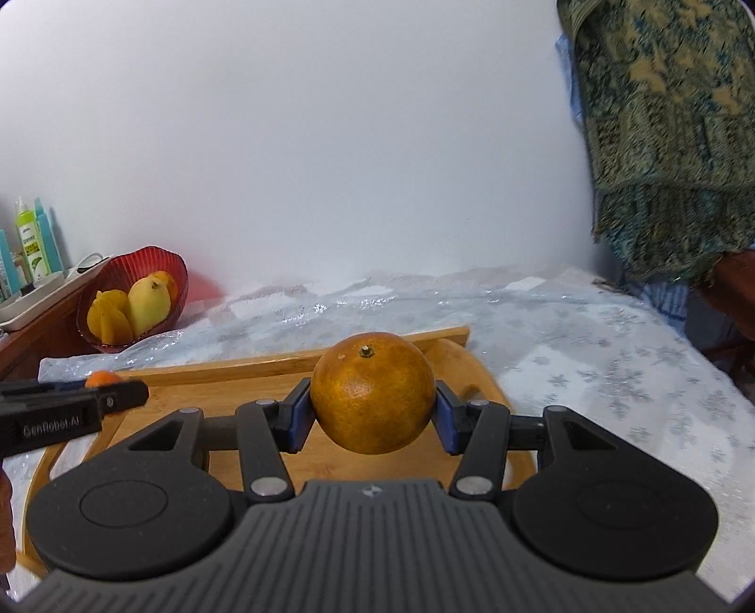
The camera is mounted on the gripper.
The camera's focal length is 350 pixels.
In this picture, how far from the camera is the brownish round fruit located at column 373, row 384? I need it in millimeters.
It's about 113mm away.
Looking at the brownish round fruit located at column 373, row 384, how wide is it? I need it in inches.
About 1.7in across.
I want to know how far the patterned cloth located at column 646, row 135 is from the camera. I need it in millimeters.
I'd say 343mm.
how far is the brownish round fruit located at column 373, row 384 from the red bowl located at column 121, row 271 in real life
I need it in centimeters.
Best guess: 63.8cm.
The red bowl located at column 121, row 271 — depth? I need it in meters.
Depth: 0.534m.
